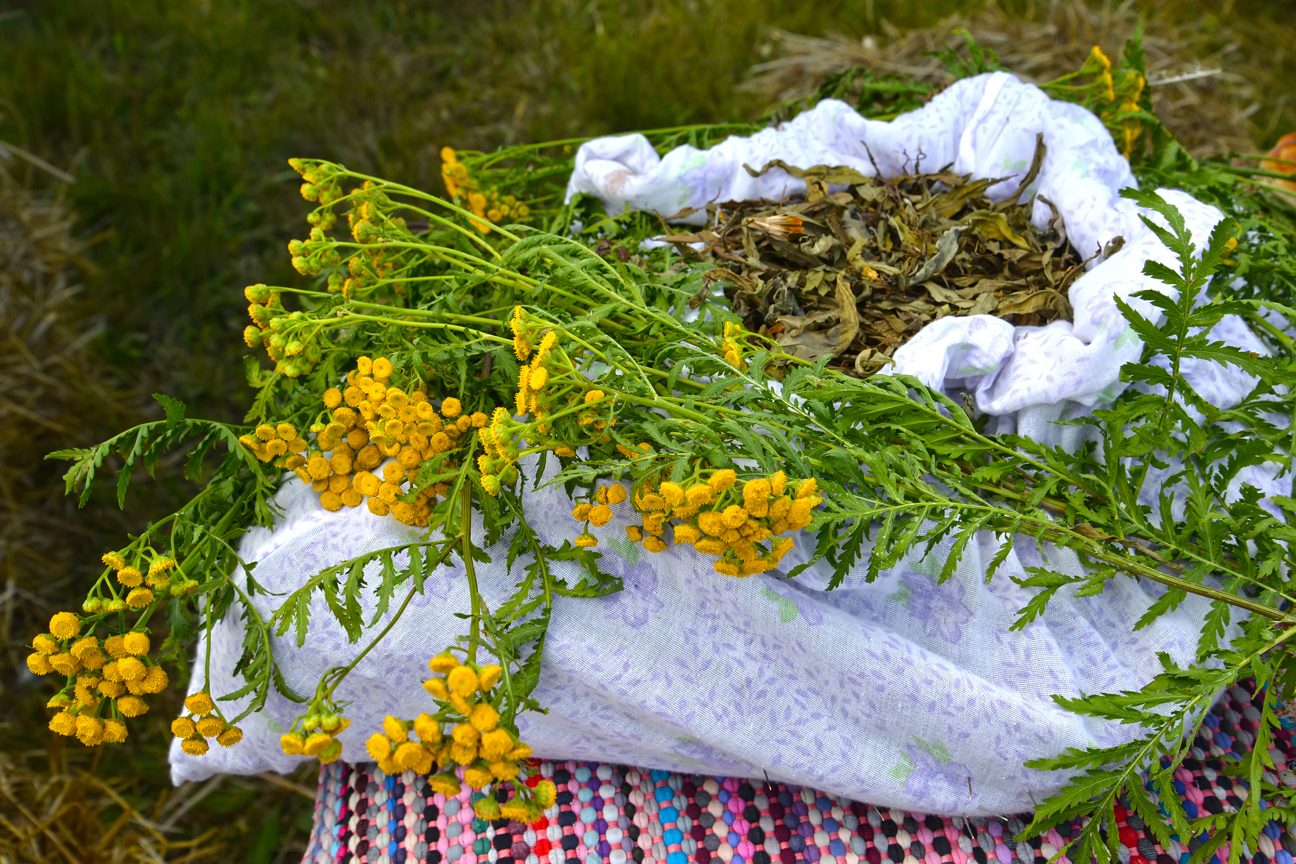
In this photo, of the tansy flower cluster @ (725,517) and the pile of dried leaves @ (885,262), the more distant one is the pile of dried leaves.
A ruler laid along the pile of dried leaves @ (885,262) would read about 18.6cm.
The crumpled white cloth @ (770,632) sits 47.1cm from the camera.
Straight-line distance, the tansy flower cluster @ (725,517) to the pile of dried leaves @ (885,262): 19.9cm.
